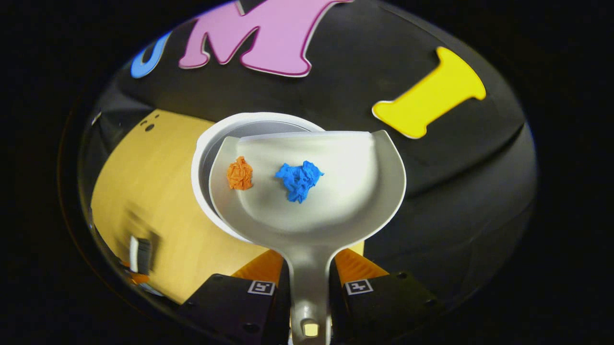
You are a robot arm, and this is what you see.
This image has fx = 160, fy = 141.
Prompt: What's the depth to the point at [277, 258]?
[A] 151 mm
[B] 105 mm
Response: [B]

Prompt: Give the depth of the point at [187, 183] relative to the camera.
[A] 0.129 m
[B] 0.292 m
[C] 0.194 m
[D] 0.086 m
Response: [B]

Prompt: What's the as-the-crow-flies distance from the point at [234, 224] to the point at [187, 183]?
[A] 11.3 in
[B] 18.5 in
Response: [A]

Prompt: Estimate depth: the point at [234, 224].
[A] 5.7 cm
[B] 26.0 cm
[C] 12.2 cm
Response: [C]

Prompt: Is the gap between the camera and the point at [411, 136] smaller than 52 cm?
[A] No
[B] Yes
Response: [B]

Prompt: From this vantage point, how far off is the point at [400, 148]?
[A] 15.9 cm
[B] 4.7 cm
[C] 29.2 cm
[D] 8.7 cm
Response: [C]

